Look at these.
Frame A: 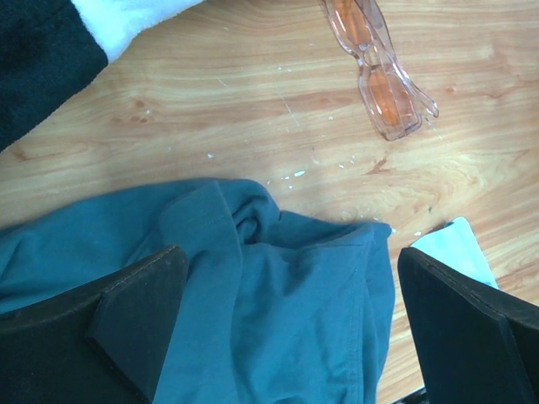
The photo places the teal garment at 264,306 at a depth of 24.2 cm.
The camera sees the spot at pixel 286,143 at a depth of 29.4 cm.
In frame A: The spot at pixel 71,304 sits 8.8 cm from the camera.
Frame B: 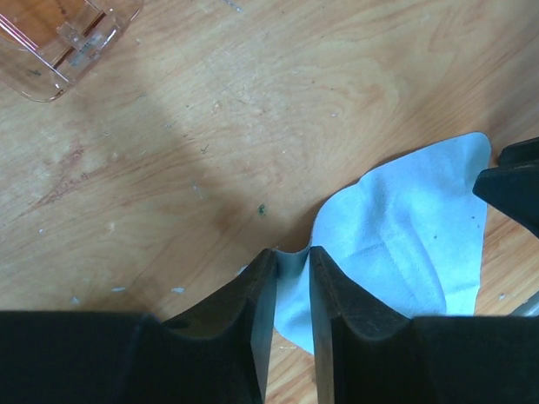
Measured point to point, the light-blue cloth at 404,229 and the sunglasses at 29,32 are 15.0 cm apart.
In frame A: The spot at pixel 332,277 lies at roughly 25.6 cm from the camera.
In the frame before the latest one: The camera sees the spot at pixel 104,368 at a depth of 8.9 cm.
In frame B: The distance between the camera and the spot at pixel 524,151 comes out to 16.2 cm.
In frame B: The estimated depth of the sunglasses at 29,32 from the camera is 10.5 cm.
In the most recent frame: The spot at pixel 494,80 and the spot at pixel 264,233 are 12.3 cm apart.
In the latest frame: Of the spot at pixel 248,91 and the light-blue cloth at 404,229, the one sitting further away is the light-blue cloth at 404,229.
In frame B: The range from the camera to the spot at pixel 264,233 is 14.9 cm.
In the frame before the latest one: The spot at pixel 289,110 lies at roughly 29.5 cm from the camera.
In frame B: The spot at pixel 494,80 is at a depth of 16.1 cm.
